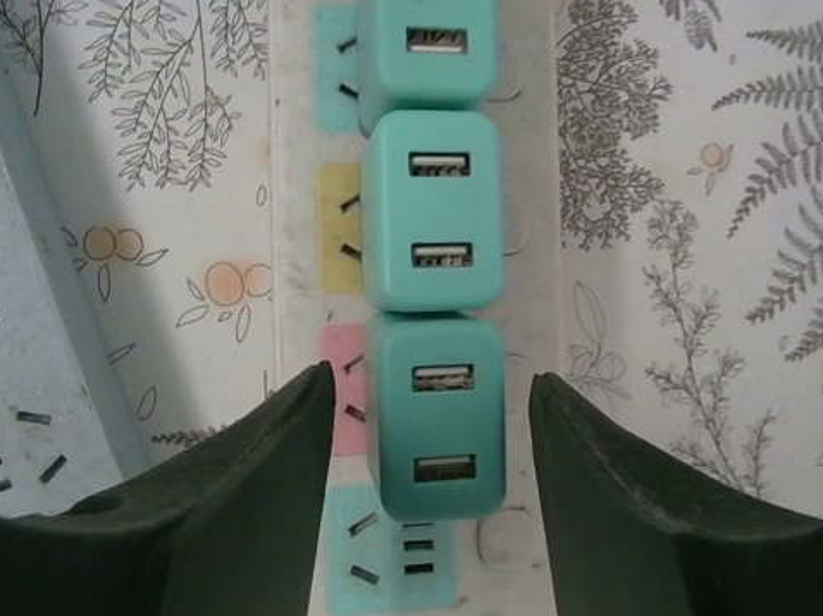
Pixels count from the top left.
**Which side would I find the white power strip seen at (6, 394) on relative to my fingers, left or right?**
left

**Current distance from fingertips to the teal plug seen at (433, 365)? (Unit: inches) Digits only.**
0.7

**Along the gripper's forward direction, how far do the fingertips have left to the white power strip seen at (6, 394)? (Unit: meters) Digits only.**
0.006

